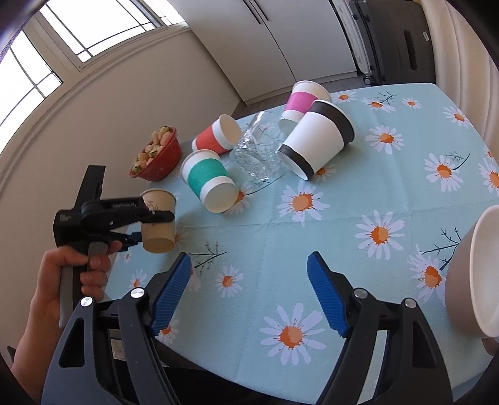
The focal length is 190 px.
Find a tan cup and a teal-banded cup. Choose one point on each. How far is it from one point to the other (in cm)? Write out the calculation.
Tan cup: at (158, 236), depth ≈ 24.7 cm
Teal-banded cup: at (203, 172), depth ≈ 27.0 cm
Offset across the image ≈ 11.1 cm
Depth offset = 27.0 − 24.7 = 2.3 cm
Straight-line distance = √(offset across the image² + depth offset²) = √(11.1² + 2.3²) = 11.3 cm
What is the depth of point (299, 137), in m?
0.21
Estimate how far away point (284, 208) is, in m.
0.24
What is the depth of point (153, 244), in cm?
25.2
